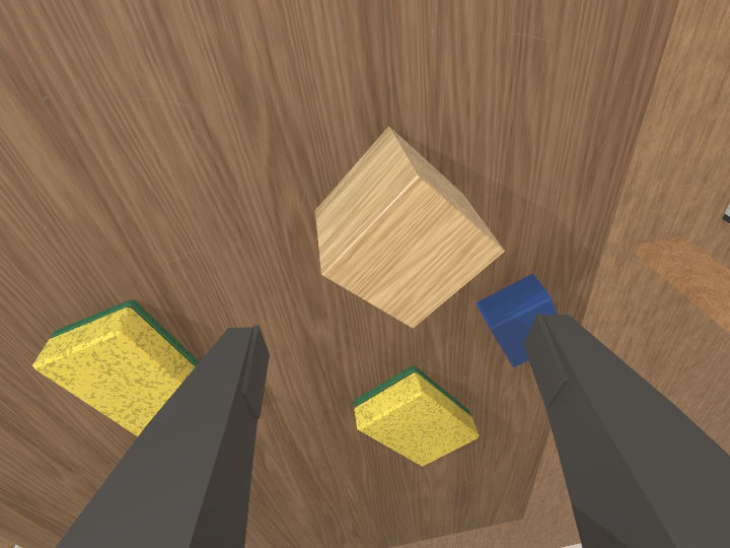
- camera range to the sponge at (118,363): 23.1 centimeters
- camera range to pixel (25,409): 28.4 centimeters
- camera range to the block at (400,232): 16.7 centimeters
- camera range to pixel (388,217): 16.2 centimeters
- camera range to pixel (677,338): 193.1 centimeters
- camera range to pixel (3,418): 28.6 centimeters
